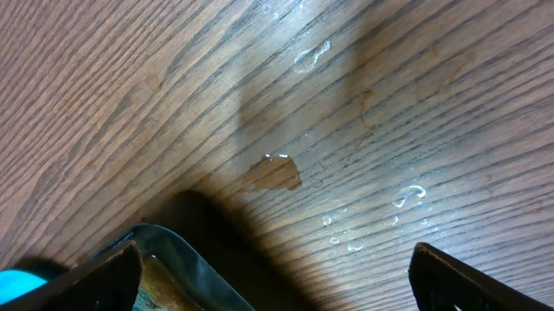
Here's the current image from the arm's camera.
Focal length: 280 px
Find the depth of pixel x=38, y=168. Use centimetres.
Roughly 20.9 cm
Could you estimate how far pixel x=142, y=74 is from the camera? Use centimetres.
Roughly 15.8 cm
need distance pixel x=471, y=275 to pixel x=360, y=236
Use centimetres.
Roughly 10.7 cm
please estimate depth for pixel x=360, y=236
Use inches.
Roughly 6.9 in
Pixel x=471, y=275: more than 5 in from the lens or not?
No
